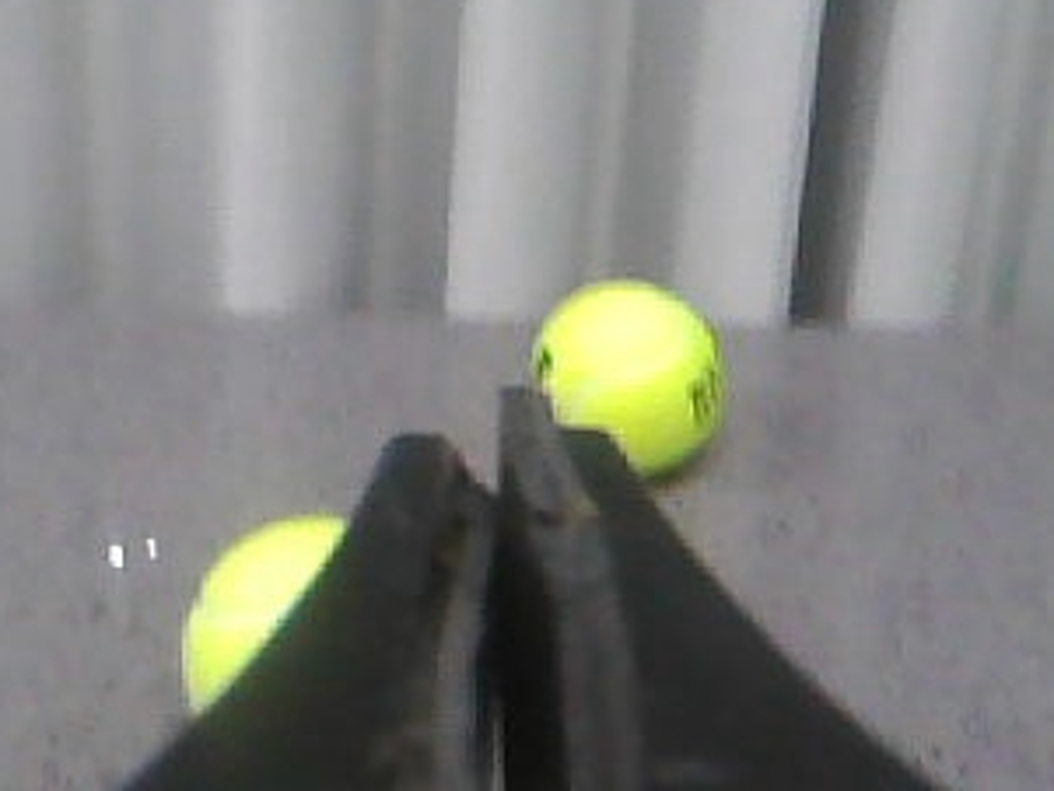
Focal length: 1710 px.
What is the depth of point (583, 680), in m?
0.088
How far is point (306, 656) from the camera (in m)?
0.088
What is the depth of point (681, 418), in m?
0.589
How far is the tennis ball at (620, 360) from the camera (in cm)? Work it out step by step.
True span ≈ 6.9 cm
Edge pixels: (548, 315), (717, 421)
Span in pixels = √((717 - 548)² + (421 - 315)²) = 199 px
Depth = focal length × true span / span in pixels = 1710 × 6.9 / 199 = 59.3 cm
